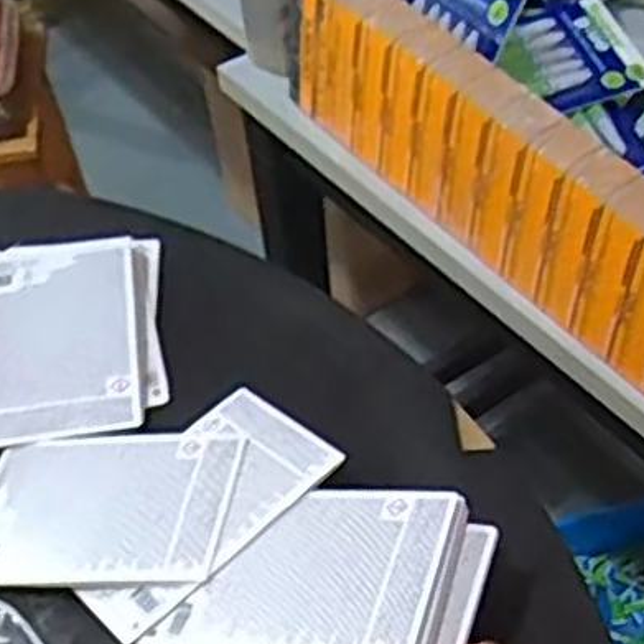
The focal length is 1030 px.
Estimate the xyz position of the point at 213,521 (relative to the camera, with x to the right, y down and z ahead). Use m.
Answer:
(-0.065, 0.121, 0.623)

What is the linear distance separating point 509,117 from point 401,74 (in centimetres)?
11.4

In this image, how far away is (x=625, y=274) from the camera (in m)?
0.69

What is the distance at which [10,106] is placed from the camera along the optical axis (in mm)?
1277

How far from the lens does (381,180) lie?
893 millimetres

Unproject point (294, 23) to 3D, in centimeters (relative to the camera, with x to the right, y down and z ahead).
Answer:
(-1.9, -25.0, 95.6)

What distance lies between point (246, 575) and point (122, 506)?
0.10m

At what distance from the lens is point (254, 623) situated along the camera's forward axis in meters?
0.56

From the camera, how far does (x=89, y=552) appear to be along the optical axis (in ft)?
2.07

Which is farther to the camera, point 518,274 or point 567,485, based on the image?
point 567,485

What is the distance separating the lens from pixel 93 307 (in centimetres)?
77.5

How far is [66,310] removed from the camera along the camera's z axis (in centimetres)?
77.7

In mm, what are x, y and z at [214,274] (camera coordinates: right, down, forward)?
(-80, -33, 827)

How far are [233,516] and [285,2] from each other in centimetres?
50.7

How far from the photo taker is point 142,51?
2.41 m

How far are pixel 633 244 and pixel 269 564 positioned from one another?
31.3 cm

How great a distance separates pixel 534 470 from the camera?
162.3cm

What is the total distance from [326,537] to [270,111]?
19.77 inches

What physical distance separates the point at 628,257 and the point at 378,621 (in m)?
0.30
